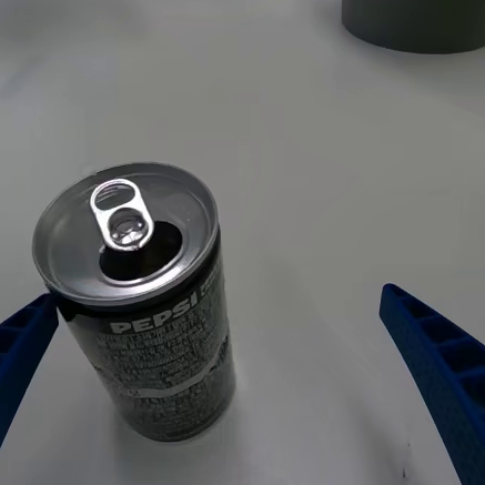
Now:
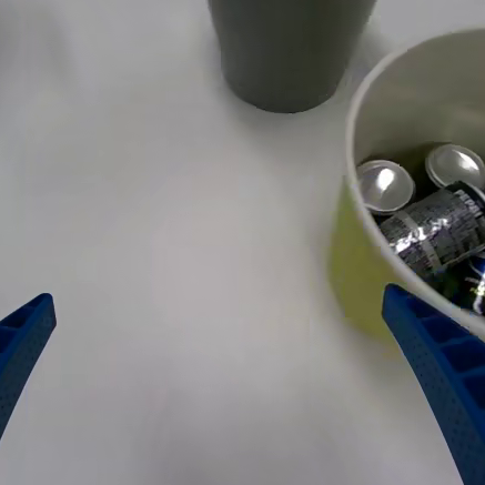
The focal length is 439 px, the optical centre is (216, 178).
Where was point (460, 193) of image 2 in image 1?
out of view
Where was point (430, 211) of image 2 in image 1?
out of view
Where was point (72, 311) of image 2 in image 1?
hidden
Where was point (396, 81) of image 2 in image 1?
out of view
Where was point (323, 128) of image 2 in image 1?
out of view
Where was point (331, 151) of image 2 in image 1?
out of view
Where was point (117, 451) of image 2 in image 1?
out of view
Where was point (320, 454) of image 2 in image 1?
out of view
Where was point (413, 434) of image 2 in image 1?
out of view
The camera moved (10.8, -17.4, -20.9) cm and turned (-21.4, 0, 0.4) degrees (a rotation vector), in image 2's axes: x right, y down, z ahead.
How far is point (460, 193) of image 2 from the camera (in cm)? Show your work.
Match in image 1: out of view, so can't triangulate
Estimated depth ≈ 33.1 cm
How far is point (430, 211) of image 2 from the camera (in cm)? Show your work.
Match in image 1: out of view, so can't triangulate
Estimated depth ≈ 32.8 cm
